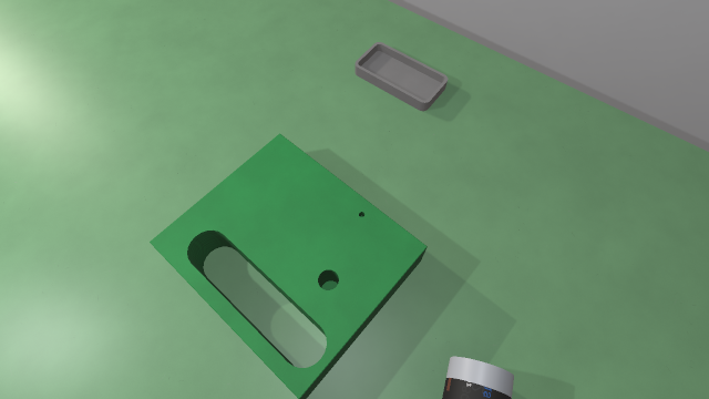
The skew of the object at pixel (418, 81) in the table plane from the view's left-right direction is 37°.
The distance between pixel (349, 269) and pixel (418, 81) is 25cm.
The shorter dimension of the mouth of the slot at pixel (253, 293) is 3cm.
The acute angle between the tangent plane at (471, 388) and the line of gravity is 65°.
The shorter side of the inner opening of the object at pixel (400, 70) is 4cm.
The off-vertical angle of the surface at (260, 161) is 90°.
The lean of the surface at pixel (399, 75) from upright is 90°.
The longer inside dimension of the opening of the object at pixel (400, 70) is 9cm.
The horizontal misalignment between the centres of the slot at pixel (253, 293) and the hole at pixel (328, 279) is 6cm.
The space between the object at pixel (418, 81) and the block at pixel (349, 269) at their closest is 14cm.
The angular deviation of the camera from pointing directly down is 28°.
